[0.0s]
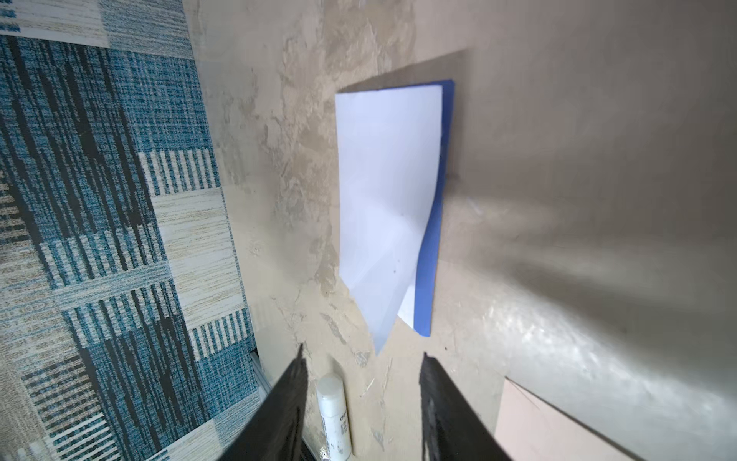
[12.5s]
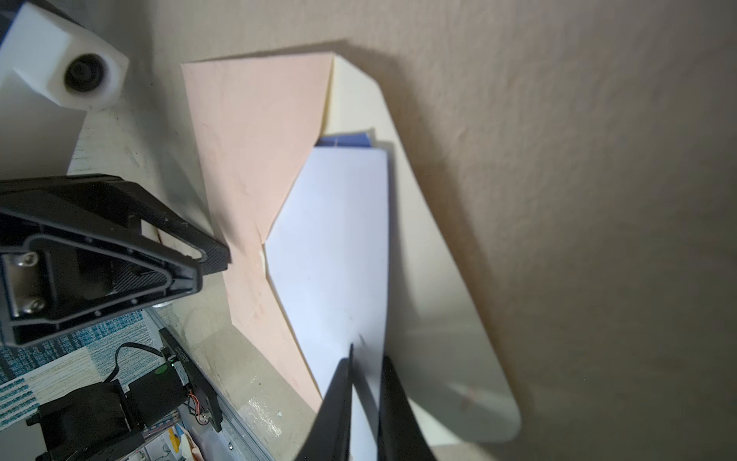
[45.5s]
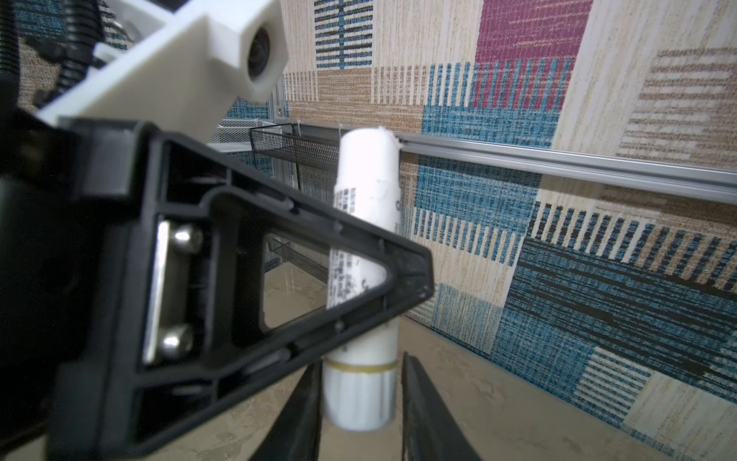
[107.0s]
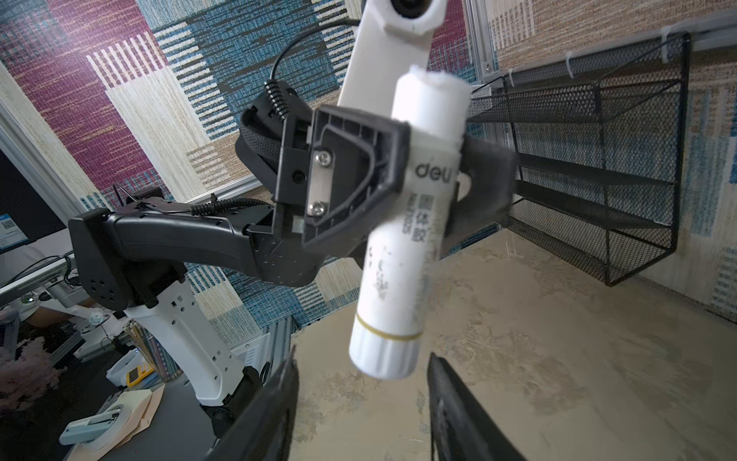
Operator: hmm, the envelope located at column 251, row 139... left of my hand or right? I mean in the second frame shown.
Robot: left
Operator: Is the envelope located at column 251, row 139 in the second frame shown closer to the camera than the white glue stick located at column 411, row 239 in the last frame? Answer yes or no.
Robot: no
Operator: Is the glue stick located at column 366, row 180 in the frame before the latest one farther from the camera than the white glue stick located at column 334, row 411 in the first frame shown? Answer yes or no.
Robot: no
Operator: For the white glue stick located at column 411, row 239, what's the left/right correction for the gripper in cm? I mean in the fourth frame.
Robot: 1.5 centimetres right
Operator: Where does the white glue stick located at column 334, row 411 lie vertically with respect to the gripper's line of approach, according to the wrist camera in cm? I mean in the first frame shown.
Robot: 16.4 centimetres down
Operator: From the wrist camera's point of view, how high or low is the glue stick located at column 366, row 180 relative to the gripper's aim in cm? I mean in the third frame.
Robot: 6.1 centimetres up
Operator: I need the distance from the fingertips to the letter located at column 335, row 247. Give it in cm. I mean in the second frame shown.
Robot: 4.5 centimetres
